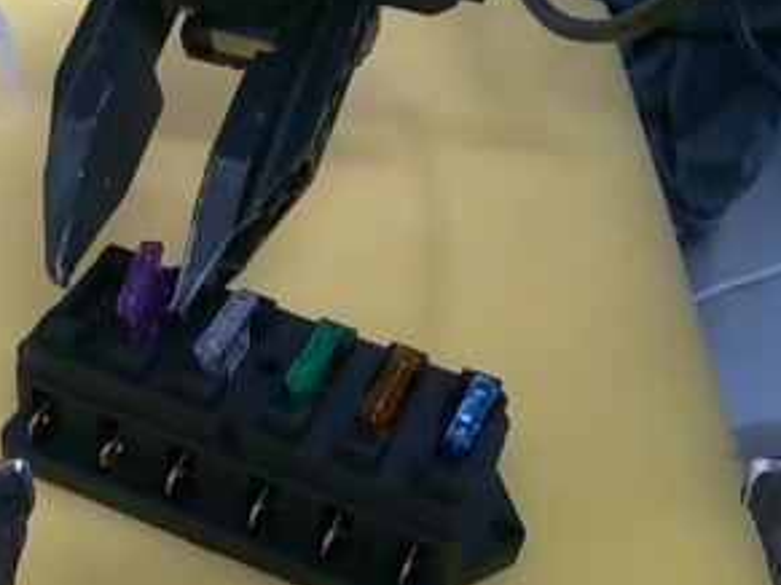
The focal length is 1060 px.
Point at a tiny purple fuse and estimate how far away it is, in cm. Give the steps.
Position in the image: (143, 299)
Edges: (130, 334), (163, 252)
Apparent span = √((163 - 130)² + (334 - 252)²) = 88 px
Real span ≈ 1.8 cm
Distance = focal length · real span / apparent span = 1060 · 1.8 / 88 = 21.7 cm
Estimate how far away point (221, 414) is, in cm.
19.7
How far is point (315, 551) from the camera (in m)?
0.203
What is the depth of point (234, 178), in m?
0.206
